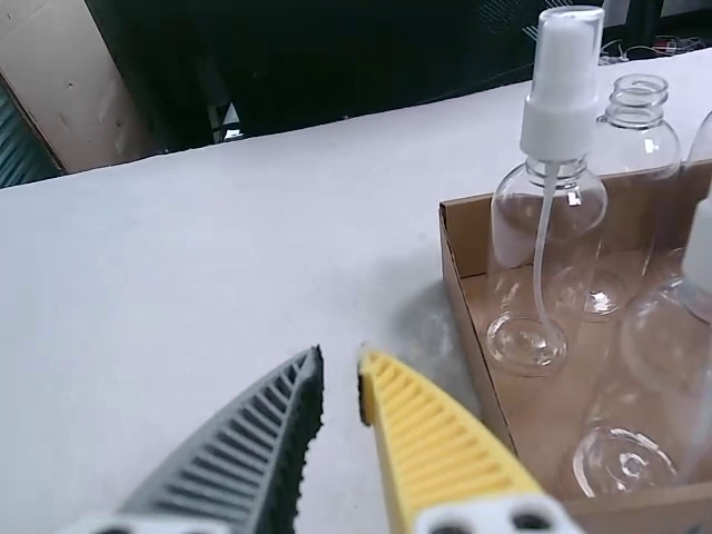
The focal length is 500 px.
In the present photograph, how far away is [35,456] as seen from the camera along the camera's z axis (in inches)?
11.81

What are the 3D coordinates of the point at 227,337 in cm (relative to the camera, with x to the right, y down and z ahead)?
(-9.1, 4.8, 34.9)

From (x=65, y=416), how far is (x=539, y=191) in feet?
1.016

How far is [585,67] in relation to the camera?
0.171m

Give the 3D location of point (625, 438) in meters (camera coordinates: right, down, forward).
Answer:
(0.131, 0.084, 0.247)

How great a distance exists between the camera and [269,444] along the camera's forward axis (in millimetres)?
95

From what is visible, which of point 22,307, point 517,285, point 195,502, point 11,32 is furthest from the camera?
point 11,32

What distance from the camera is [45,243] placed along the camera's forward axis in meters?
0.468

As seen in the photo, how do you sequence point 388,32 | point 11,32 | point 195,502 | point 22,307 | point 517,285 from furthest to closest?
point 11,32
point 388,32
point 22,307
point 517,285
point 195,502

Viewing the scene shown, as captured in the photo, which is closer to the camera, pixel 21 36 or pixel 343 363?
pixel 343 363

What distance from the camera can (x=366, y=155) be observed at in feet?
1.649

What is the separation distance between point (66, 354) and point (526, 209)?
1.069 feet

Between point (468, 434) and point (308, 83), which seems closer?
point (468, 434)

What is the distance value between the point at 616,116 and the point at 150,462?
0.306 metres

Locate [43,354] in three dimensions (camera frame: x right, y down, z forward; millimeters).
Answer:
(-226, 62, 363)

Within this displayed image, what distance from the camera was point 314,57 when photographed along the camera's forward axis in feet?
2.288

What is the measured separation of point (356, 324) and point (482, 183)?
0.188 meters

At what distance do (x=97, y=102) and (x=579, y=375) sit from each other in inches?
83.43

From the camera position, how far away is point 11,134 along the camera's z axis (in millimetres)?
1551

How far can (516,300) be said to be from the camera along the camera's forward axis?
26.8 cm

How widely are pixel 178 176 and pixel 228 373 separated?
27.7 cm

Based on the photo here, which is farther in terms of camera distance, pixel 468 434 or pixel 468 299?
pixel 468 299

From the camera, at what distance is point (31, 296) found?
0.413 meters
